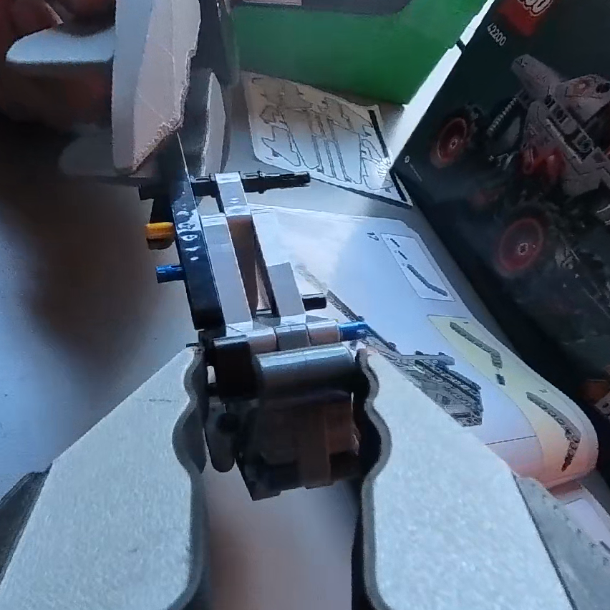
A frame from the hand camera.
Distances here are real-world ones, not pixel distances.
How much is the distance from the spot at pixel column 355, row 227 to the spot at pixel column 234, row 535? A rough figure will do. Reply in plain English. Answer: I'd say 0.21 metres.
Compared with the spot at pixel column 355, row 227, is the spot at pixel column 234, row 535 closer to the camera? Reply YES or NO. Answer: YES
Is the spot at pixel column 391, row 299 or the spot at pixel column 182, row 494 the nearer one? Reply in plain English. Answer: Pretty sure it's the spot at pixel column 182, row 494.
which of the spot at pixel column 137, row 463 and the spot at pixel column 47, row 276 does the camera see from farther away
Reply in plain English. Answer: the spot at pixel column 47, row 276
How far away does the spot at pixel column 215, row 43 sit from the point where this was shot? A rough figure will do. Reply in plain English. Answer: The camera is 0.26 metres from the spot at pixel column 215, row 43.
